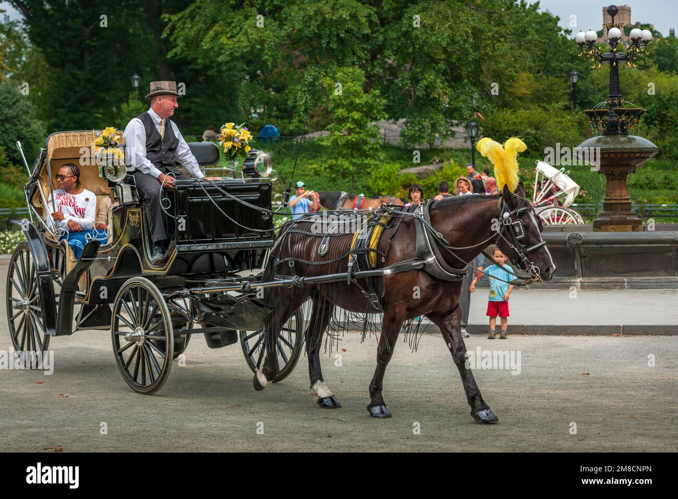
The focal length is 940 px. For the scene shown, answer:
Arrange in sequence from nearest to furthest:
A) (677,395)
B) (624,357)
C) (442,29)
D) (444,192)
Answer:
(677,395), (624,357), (444,192), (442,29)

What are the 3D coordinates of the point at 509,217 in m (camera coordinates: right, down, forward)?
(1.37, -0.25, 7.60)

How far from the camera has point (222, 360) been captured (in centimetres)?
1141

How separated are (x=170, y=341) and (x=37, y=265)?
2382 mm

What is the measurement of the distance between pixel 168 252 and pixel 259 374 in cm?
149

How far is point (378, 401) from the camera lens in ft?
26.5

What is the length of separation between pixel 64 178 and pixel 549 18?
54041 mm

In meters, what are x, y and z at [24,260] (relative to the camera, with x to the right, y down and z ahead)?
(-3.76, 0.13, 11.30)

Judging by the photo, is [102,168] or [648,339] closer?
[102,168]

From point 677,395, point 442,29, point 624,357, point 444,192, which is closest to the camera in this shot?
point 677,395

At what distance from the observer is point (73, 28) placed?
49.3 m

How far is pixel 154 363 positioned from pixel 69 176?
2736 mm

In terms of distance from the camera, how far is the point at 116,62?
166ft

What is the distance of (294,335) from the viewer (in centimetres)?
1111

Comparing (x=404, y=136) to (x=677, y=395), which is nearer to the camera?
(x=677, y=395)

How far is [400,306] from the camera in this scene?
7891 millimetres

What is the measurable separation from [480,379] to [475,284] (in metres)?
8.04

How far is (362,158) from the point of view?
31.1 meters

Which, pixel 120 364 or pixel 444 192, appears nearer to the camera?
pixel 120 364

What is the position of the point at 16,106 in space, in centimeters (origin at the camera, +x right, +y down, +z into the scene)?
(-1465, -650, 4284)

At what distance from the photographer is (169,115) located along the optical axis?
984 centimetres

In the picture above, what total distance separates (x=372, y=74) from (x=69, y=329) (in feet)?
107

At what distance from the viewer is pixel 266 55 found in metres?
39.9
